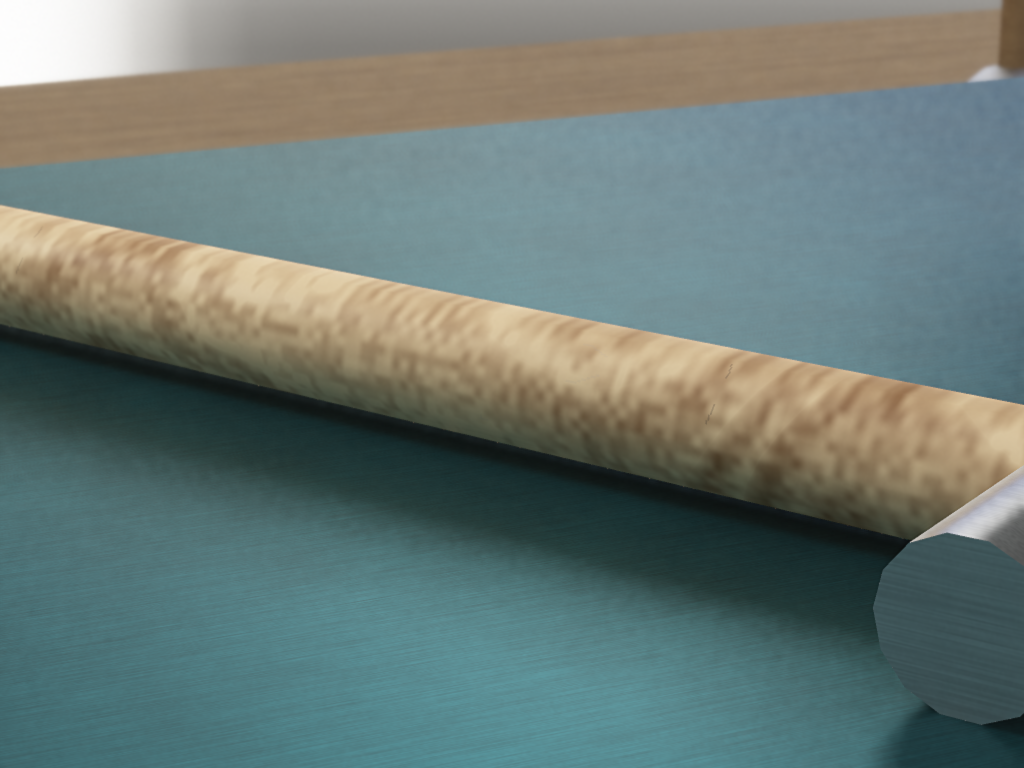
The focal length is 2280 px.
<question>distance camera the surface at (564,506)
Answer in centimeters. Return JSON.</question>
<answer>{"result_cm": 38.4}</answer>
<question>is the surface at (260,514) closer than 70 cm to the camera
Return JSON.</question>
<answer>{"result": true}</answer>
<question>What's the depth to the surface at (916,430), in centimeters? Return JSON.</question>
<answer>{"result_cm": 35.3}</answer>
